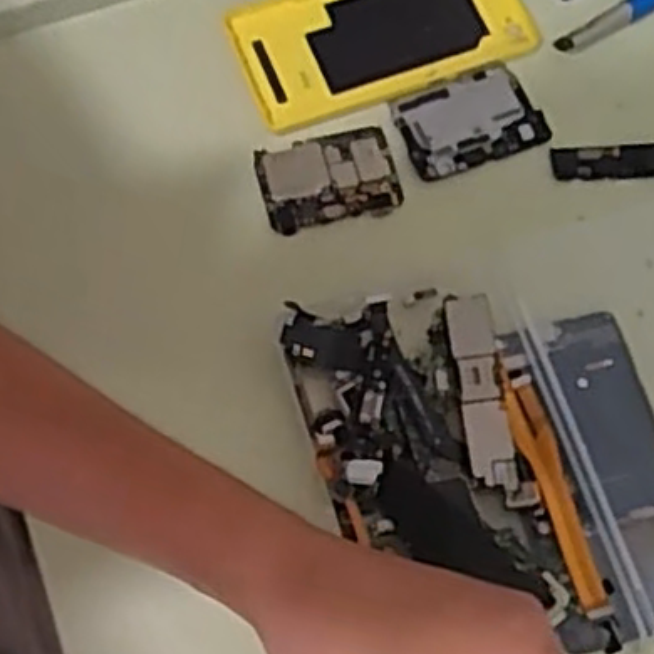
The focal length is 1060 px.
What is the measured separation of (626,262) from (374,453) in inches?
5.76

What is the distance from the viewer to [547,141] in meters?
0.503

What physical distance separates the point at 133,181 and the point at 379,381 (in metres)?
0.160

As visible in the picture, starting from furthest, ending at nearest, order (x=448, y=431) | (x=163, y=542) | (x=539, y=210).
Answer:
(x=539, y=210) > (x=448, y=431) > (x=163, y=542)

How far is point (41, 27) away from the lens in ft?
1.710

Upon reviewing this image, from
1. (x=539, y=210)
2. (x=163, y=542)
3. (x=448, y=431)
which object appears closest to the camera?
(x=163, y=542)

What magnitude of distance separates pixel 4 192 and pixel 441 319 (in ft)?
0.733

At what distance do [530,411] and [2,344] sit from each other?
0.213 m

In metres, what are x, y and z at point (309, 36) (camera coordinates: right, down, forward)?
(-0.009, -0.143, 0.530)

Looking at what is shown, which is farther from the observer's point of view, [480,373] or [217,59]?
[217,59]

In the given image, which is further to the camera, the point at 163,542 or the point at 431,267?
the point at 431,267

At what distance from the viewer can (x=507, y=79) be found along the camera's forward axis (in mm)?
517

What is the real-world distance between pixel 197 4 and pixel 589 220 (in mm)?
222

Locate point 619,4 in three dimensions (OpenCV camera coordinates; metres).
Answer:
(0.141, -0.155, 0.528)

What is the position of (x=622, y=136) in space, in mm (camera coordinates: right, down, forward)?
(137, -88, 503)

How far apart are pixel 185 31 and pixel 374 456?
0.801ft

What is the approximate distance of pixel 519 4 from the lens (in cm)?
53.6

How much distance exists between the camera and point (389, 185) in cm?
49.1

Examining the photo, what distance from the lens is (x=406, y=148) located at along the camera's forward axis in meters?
0.503

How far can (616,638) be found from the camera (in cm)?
40.6

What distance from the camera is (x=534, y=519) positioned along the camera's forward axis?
42.1cm

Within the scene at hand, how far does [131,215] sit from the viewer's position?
497 millimetres
